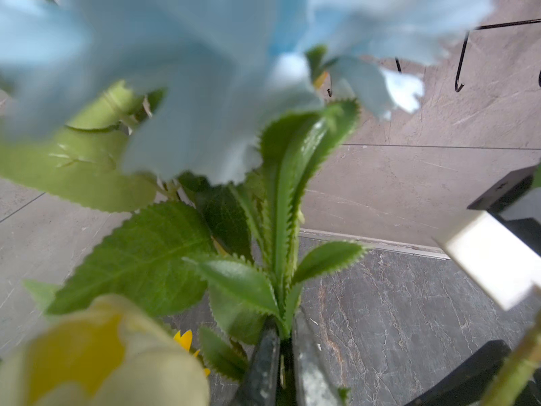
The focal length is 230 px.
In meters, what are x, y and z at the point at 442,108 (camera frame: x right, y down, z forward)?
(0.240, -0.123, 0.295)

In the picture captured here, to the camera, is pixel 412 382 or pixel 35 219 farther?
pixel 35 219

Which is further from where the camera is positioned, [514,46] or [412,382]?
[412,382]

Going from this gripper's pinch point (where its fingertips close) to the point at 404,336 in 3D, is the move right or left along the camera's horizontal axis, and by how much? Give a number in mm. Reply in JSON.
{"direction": "right", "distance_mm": 192}

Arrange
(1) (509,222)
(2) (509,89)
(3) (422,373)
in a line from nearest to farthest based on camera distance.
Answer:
1. (1) (509,222)
2. (2) (509,89)
3. (3) (422,373)

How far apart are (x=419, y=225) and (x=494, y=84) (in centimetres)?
25.1

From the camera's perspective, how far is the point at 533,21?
21.1cm

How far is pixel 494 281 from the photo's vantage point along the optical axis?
7.3 centimetres

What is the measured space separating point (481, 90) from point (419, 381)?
0.361 m

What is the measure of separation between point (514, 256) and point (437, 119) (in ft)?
1.030

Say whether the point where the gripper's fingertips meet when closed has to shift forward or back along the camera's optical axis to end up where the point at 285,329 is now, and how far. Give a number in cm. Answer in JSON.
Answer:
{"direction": "back", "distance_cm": 1.7}

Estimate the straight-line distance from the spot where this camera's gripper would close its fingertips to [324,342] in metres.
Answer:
0.303

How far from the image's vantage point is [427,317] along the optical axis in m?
0.340

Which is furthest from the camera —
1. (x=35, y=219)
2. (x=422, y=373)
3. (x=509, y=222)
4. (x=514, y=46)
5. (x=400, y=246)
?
(x=400, y=246)

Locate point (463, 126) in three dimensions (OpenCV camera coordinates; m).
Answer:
(0.274, -0.102, 0.300)

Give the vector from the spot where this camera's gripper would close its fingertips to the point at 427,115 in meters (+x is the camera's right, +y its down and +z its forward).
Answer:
(0.221, -0.165, 0.211)

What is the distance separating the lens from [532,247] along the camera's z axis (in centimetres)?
6.7

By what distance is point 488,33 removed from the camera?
0.753ft

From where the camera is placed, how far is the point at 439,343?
1.029ft

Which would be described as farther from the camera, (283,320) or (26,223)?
(26,223)

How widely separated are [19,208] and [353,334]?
0.531 m

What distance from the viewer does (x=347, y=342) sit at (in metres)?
0.341

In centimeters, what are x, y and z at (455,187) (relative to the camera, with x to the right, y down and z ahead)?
(31.2, -2.4, 36.0)

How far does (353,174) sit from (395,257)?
0.553 ft

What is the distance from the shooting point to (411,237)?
1.496ft

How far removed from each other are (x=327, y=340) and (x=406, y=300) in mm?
145

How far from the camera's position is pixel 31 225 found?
377mm
